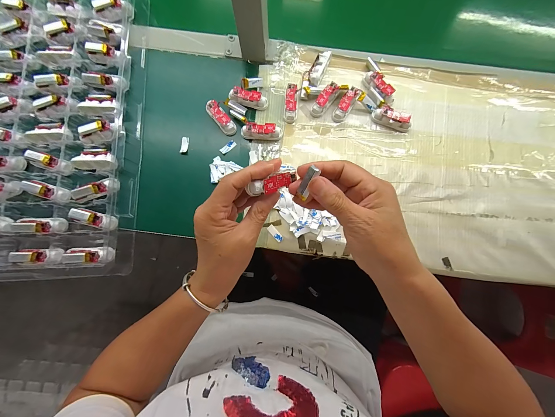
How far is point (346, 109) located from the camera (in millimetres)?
357

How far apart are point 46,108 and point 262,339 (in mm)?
479

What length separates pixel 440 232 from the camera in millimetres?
345

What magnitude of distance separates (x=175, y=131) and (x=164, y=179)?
0.259ft

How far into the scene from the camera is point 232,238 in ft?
0.740

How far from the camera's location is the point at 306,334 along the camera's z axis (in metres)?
0.369

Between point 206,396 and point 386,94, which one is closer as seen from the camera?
point 206,396

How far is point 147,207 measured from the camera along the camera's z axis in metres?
0.348

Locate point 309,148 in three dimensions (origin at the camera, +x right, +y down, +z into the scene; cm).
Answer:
(4.9, -9.4, 36.6)

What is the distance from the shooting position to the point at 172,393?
23.8 cm

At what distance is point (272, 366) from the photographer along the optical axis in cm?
28.2

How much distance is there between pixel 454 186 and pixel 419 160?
0.065m

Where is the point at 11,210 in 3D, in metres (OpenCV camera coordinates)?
(-0.386, 0.003, 0.340)

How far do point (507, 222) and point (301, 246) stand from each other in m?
0.308

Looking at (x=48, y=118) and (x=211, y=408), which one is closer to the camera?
(x=211, y=408)

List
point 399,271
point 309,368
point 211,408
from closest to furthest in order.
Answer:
point 399,271, point 211,408, point 309,368

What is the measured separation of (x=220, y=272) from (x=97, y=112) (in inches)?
12.91

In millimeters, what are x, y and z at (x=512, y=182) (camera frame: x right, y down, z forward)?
(360, -40, 359)

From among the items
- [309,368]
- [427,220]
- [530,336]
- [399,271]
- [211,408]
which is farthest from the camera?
[530,336]

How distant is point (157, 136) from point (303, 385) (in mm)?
394

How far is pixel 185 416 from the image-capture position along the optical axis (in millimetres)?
218

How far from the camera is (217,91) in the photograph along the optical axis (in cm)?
38.3
